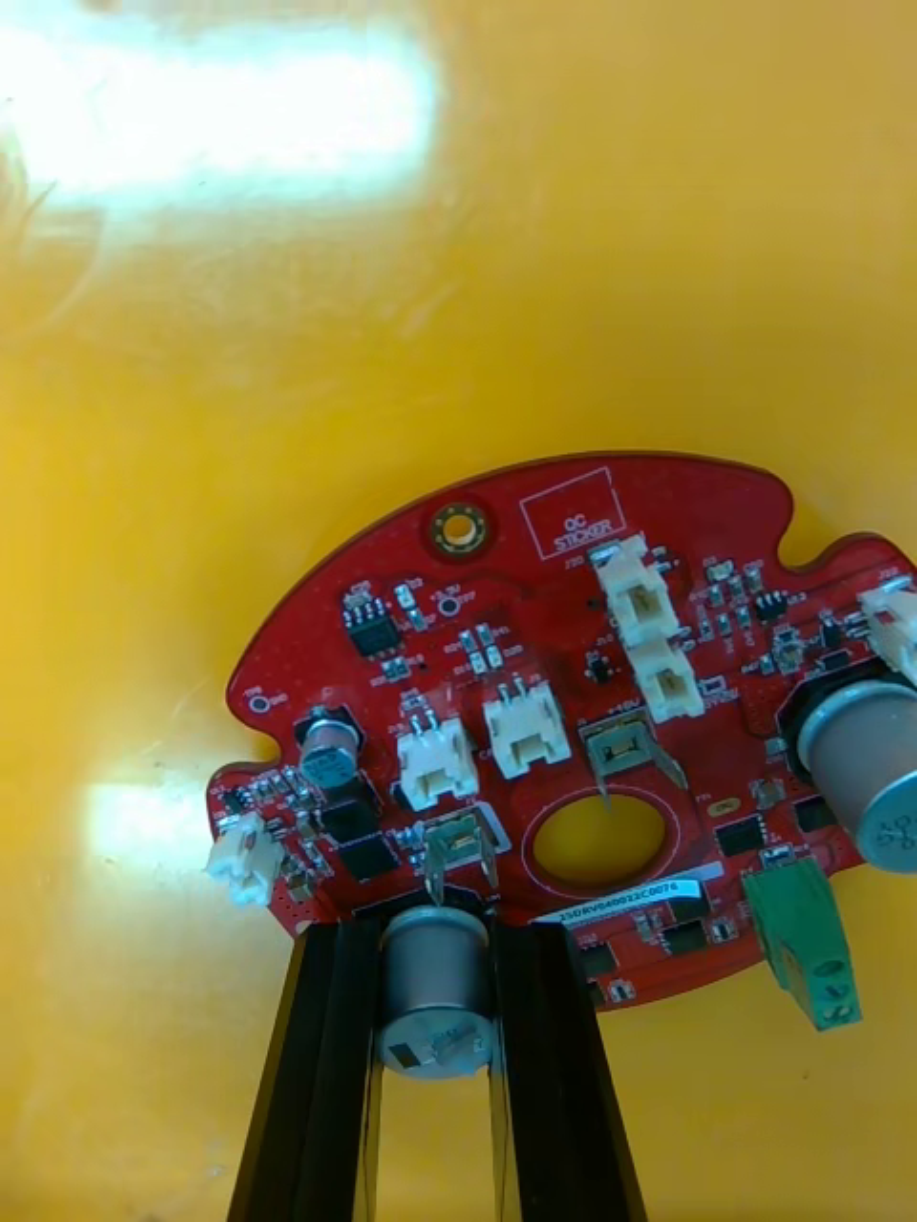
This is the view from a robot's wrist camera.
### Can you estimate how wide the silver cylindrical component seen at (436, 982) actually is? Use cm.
1.4 cm

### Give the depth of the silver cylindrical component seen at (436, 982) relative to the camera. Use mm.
90 mm

